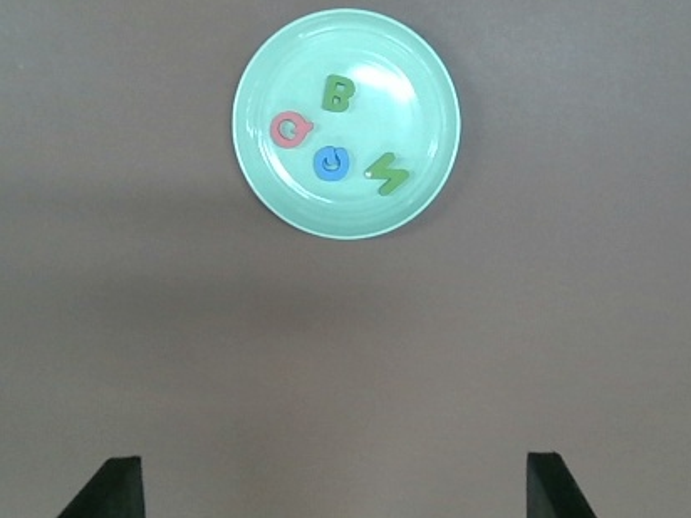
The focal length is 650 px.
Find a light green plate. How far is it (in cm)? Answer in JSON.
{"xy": [346, 113], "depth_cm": 58.1}
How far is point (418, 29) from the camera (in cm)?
57.0
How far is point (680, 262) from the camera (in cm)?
59.9
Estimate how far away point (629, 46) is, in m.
0.57
